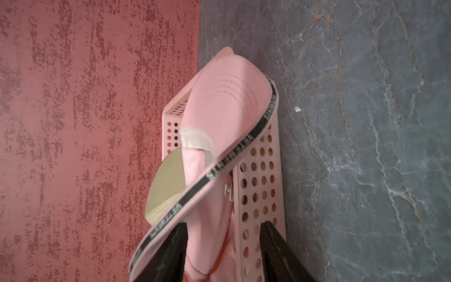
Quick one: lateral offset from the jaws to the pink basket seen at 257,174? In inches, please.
right 1.4

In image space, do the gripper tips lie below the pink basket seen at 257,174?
yes

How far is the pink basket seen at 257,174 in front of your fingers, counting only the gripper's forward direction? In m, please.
0.072

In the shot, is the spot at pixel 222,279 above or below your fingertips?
below

